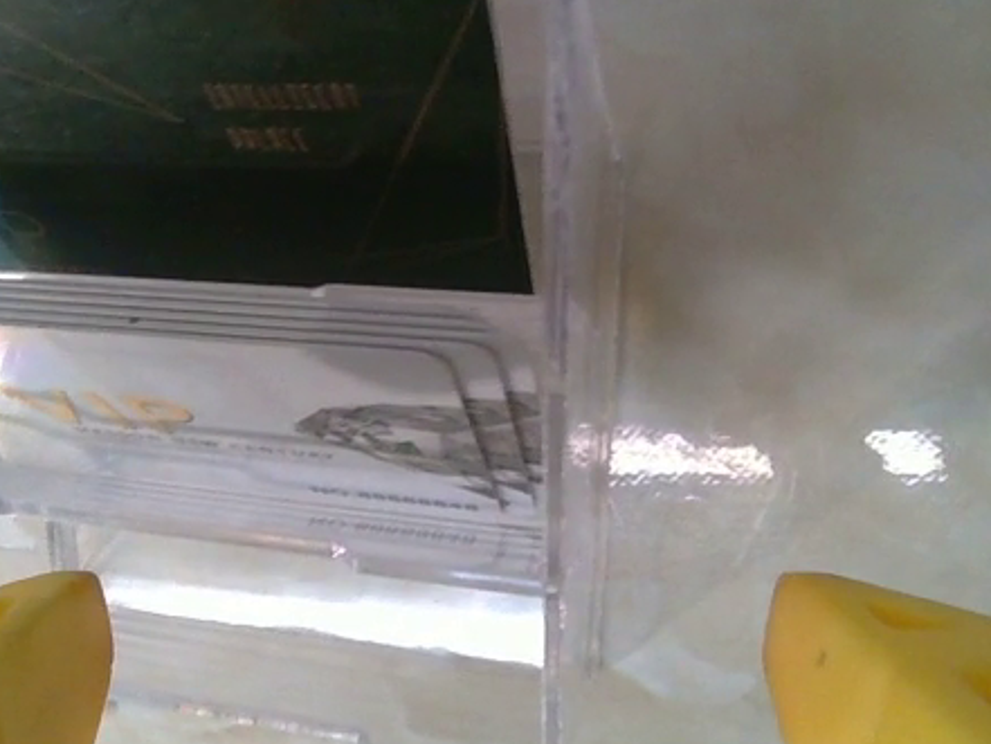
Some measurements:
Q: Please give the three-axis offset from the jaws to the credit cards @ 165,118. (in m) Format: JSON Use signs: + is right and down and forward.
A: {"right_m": -0.026, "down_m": -0.050, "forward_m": 0.015}
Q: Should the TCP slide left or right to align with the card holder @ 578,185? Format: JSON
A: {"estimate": "right"}
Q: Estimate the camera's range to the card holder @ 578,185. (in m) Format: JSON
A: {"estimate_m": 0.135}
